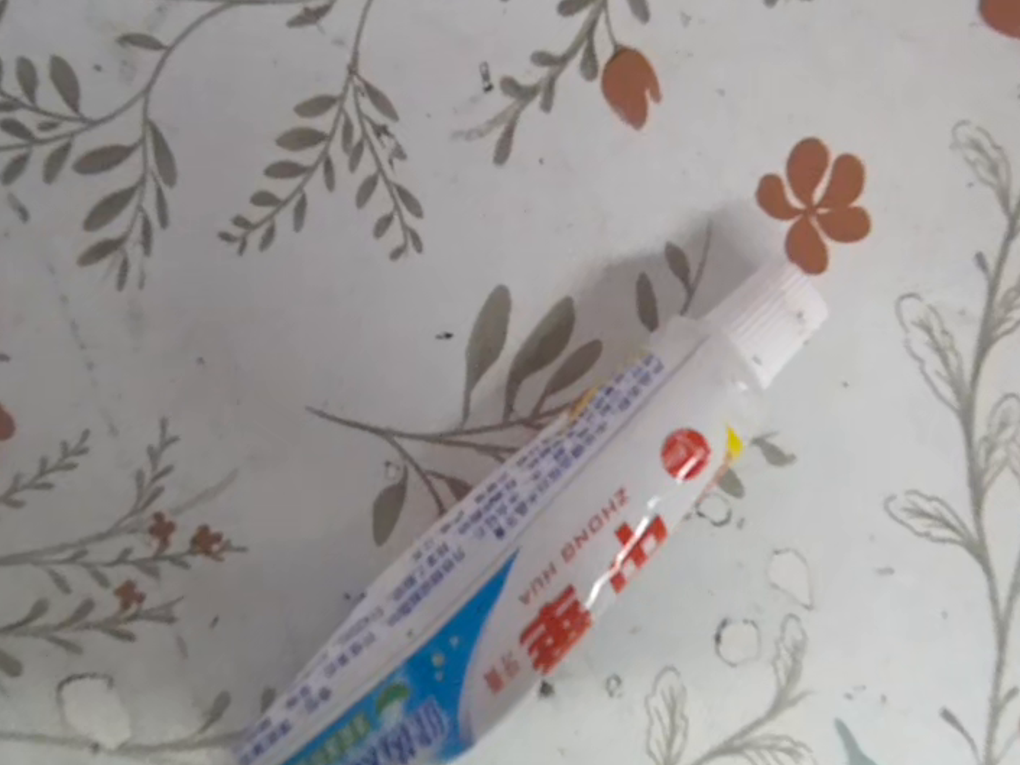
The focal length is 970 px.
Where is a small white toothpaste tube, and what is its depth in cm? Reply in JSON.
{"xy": [526, 558], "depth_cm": 12.4}
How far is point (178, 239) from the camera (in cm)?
13.5
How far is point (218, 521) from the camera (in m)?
0.136
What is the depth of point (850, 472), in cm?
13.5
